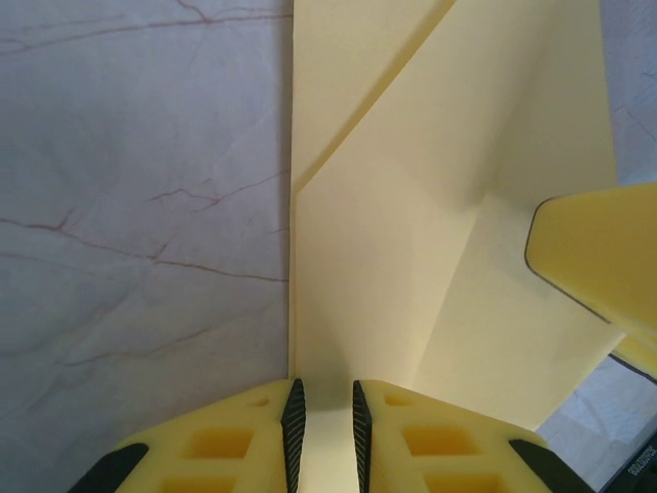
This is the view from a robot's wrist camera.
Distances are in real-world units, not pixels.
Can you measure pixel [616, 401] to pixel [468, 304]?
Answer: Around 209 millimeters.
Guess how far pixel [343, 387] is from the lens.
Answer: Around 100 millimeters.
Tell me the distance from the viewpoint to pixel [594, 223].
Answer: Around 75 millimeters.
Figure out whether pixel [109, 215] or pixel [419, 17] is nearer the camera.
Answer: Pixel [109, 215].
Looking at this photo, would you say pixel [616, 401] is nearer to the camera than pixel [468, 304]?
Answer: No.
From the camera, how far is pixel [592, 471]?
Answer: Around 256 millimeters.
